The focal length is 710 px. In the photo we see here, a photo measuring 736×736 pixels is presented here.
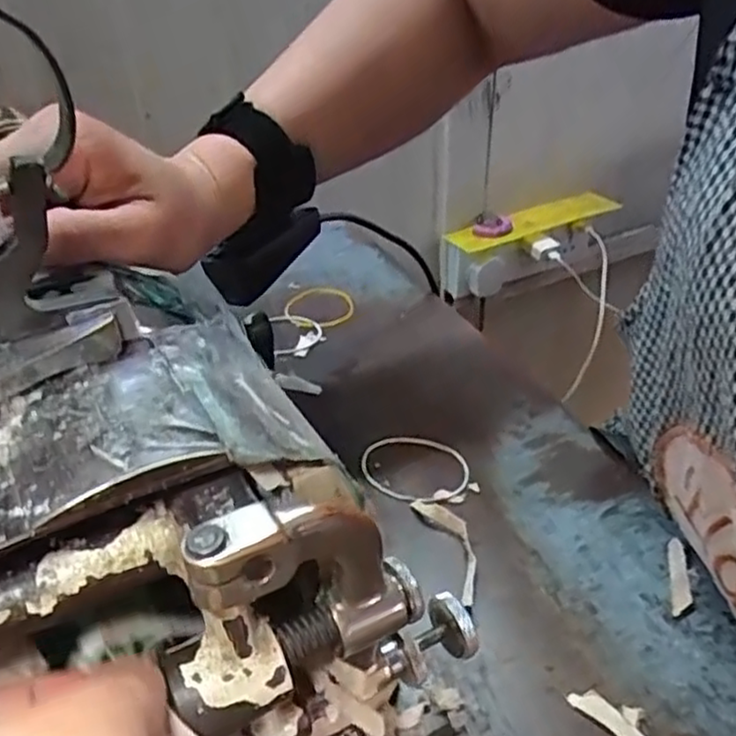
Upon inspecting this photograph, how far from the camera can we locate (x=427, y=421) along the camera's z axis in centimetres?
41.7

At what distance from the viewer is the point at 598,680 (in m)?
0.278

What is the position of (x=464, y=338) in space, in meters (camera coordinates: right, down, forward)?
(0.066, -0.020, 0.492)

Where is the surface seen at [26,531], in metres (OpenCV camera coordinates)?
(-0.082, 0.039, 0.165)

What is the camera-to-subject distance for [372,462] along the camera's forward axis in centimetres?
38.7

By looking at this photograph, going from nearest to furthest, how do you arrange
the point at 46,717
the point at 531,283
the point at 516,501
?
1. the point at 46,717
2. the point at 516,501
3. the point at 531,283

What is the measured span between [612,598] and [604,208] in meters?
0.838

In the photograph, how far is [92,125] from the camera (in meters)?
0.274

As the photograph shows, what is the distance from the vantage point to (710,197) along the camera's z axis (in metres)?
0.236

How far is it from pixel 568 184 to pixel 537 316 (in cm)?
20.1

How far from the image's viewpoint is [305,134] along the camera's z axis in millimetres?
347

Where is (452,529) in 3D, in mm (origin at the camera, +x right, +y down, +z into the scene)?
(41, 78, 341)

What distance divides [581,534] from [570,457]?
5.9 centimetres

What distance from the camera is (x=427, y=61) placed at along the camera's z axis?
37.2cm

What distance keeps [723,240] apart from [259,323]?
0.832 feet

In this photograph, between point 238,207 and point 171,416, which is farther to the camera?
point 238,207

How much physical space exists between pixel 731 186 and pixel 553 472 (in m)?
0.191

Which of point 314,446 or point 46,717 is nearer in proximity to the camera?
point 46,717

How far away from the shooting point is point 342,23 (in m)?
0.360

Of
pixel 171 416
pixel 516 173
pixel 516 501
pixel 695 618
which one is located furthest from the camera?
pixel 516 173

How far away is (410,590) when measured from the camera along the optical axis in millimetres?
228

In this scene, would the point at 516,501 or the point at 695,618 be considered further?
the point at 516,501

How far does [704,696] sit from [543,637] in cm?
6.1
